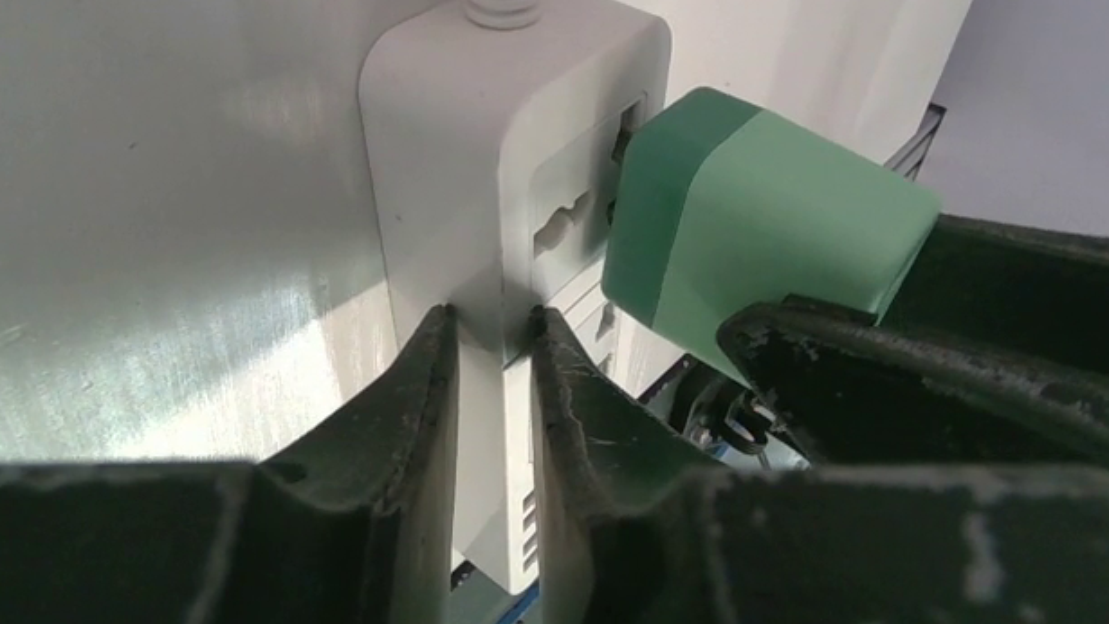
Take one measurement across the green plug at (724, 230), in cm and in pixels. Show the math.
Real size ≈ 4.6 cm
Opposite edges: (621, 179), (884, 310)
Size in the image = sqrt((884 - 621)^2 + (310 - 179)^2) = 294 px
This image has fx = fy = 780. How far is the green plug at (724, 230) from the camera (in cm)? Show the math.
Distance from the camera = focal length * real size / size in the image = 780 * 4.6 / 294 = 12.2 cm
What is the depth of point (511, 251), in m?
0.127
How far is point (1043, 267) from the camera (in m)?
0.119
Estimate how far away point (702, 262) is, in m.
0.131
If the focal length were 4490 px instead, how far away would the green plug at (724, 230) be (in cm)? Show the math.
Distance from the camera = focal length * real size / size in the image = 4490 * 4.6 / 294 = 70.3 cm
